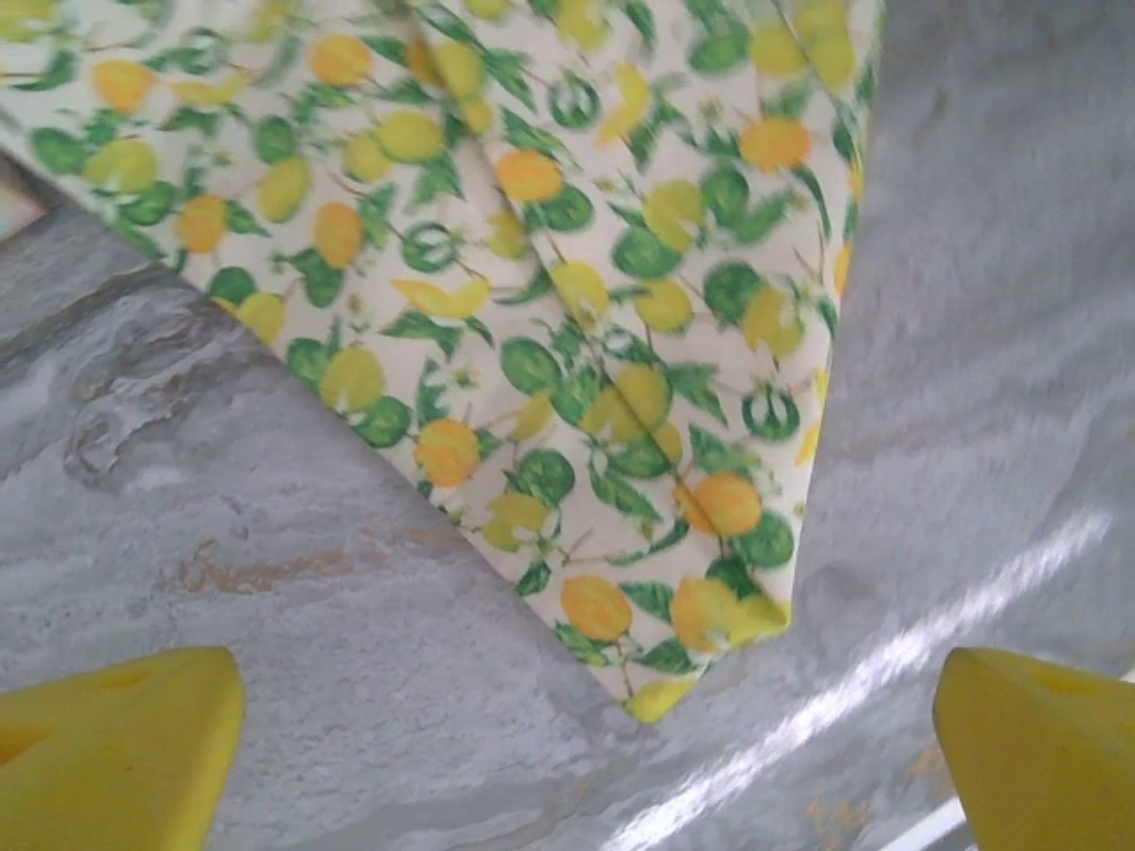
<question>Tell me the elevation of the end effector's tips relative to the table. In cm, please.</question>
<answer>15.3cm</answer>
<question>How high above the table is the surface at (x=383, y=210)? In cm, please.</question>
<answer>1.6cm</answer>
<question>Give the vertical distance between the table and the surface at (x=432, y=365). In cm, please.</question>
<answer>1.8cm</answer>
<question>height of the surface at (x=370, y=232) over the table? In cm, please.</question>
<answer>1.7cm</answer>
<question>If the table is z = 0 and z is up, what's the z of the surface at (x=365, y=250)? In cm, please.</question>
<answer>1.8cm</answer>
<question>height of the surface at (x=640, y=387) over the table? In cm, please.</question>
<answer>1.6cm</answer>
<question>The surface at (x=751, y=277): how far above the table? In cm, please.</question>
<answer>1.6cm</answer>
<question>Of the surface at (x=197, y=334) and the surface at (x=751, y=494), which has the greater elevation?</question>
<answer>the surface at (x=751, y=494)</answer>
